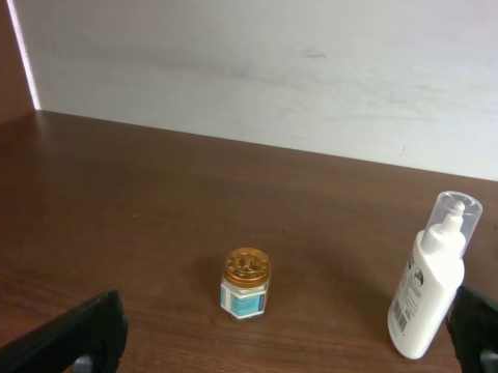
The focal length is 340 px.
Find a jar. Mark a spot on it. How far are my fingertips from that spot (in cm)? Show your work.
Where the fingertips would meet: pixel (287, 306), depth ≈ 9.5 cm
Jar: pixel (247, 268), depth ≈ 27.6 cm
Forward = object depth − fingertip depth = 27.6 − 9.5 = 18.1 cm
Right of the fingertips ≈ -3.5 cm
Down from the fingertips ≈ 3.3 cm
Distance = √(forward² + right² + down²) = √(18.1² + (-3.5)² + 3.3²) = 18.7 cm
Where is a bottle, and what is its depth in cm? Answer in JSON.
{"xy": [432, 279], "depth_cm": 23.1}
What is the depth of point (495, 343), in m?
0.075
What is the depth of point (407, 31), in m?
0.526
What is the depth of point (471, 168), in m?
0.618
